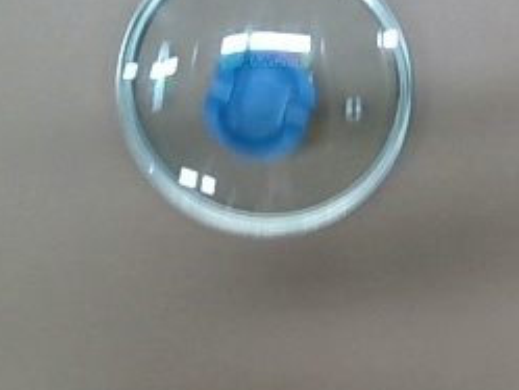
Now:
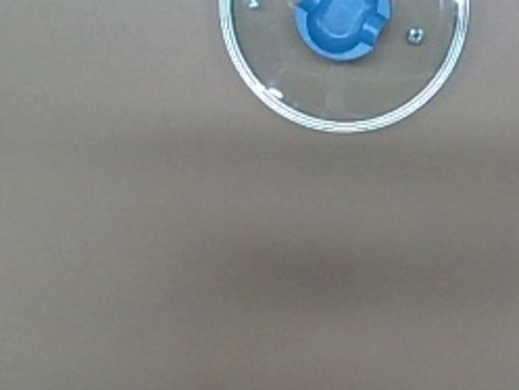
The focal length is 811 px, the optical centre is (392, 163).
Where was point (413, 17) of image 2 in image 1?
[347, 88]
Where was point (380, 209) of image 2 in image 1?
[343, 308]
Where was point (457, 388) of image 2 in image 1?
out of view
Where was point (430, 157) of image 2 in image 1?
[392, 242]
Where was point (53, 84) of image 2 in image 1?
out of view
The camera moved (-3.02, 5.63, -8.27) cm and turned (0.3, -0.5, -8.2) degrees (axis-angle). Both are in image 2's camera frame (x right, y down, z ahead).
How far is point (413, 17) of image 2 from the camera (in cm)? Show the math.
Same point in image 1: (347, 88)
Lens distortion: small
Corrected for the turn = (347, 88) rotated by (-0.3, 0.5, 8.2) degrees = (365, 87)
Disparity in y = 87 - 17 = 70 px
Pixels from centre = 87 - 163 = -76 px
Depth = (focal length · move down - pixels from centre · move ahead) / disparity = (811 · 5.63 - (-76) · (-8.27)) / 70 = (4565.93 - 628.52) / 70 = 3937.41 / 70 = 56.2 cm
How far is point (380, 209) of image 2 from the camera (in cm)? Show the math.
Same point in image 1: (343, 308)
Lens distortion: small
Corrected for the turn = (343, 308) rotated by (-0.3, 0.5, 8.2) degrees = (330, 304)
Disparity in y = 304 - 209 = 95 px
Pixels from centre = 304 - 163 = 141 px
Depth = (focal length · move down - pixels from centre · move ahead) / disparity = (811 · 5.63 - 141 · (-8.27)) / 95 = (4565.93 - (-1166.07)) / 95 = 5732 / 95 = 60.3 cm
